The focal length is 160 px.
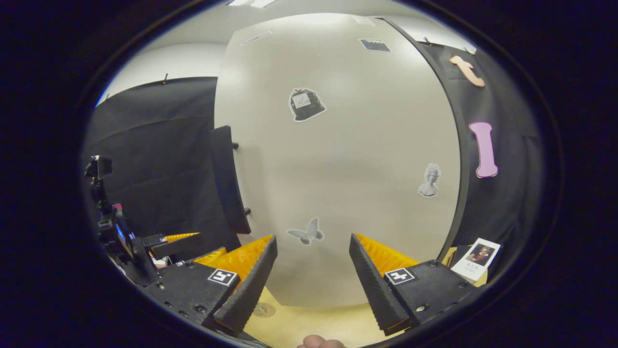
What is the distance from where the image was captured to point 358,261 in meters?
0.108

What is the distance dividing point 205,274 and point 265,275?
2.08 inches

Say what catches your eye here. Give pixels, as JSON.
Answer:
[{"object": "butterfly sticker", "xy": [306, 235]}]

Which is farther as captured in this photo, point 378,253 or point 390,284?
point 378,253

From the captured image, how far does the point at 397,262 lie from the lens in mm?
82

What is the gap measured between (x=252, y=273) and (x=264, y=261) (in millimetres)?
24

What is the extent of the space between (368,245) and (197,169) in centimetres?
61.9

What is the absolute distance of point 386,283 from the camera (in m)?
0.060

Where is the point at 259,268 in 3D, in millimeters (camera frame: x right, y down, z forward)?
(-36, 75, 89)

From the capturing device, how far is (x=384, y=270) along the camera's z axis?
0.075 metres

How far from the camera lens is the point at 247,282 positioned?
0.067 m

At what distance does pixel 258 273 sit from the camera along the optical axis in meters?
0.083

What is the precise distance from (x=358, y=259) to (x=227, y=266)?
10.4 centimetres

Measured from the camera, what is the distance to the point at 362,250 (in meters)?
0.107

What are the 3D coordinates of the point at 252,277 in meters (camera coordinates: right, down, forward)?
(-0.037, 0.072, 0.074)

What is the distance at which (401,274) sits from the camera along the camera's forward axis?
62mm
